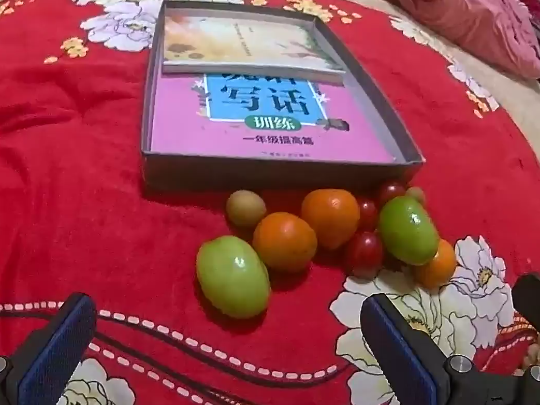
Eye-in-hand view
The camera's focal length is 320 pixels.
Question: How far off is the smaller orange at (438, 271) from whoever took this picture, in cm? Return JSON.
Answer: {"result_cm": 19.9}

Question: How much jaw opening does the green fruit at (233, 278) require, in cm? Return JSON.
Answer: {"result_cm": 3.7}

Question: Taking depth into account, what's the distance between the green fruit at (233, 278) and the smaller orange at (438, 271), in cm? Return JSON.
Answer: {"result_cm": 15.5}

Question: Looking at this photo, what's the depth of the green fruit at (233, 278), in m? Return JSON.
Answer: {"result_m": 0.171}

